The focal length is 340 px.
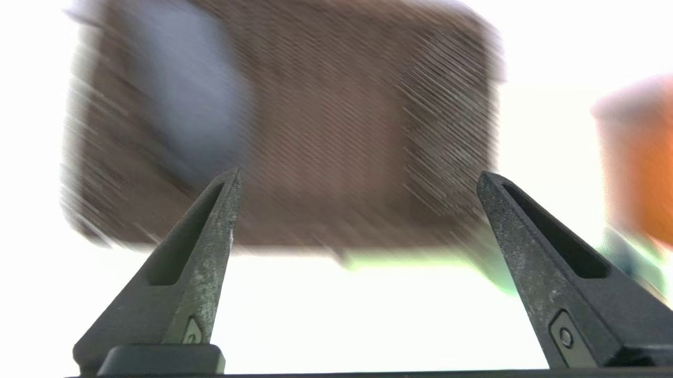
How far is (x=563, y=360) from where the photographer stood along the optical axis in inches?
3.06

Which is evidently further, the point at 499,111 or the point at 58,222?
the point at 499,111

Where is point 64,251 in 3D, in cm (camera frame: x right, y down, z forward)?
(-22.7, 5.1, 28.1)

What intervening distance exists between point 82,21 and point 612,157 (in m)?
0.594

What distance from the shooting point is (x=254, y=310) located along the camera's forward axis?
0.307m

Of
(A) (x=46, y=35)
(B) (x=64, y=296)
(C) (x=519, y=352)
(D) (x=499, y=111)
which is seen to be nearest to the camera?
(B) (x=64, y=296)

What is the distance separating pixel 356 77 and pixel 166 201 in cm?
22.4

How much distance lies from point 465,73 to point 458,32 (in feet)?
0.165

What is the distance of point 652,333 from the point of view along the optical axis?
0.063 m

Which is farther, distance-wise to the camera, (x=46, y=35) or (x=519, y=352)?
(x=519, y=352)

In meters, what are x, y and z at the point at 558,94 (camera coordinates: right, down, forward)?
(0.279, -0.122, 0.422)

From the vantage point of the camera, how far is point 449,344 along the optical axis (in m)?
0.339

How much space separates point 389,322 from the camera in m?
0.330

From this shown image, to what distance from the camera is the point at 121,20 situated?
1.036 ft

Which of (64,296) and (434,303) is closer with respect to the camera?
(64,296)

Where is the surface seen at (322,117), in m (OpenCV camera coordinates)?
(-0.014, -0.075, 0.345)

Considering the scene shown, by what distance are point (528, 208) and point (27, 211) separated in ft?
1.187

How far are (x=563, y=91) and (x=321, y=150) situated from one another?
0.324 m

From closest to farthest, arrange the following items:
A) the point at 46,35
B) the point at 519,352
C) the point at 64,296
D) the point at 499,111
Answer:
the point at 64,296
the point at 46,35
the point at 519,352
the point at 499,111

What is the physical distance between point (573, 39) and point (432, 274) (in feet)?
1.195

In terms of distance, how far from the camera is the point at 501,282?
363 millimetres

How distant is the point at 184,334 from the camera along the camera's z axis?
0.070m

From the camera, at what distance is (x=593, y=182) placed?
411mm
